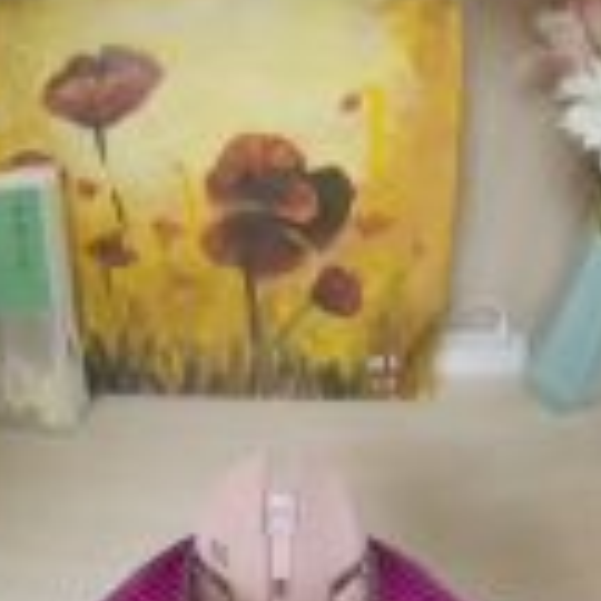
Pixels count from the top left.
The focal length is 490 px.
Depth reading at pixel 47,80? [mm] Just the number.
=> 342
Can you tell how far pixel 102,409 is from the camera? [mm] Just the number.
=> 446
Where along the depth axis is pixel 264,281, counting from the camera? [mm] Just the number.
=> 414
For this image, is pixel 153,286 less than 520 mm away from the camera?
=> Yes.
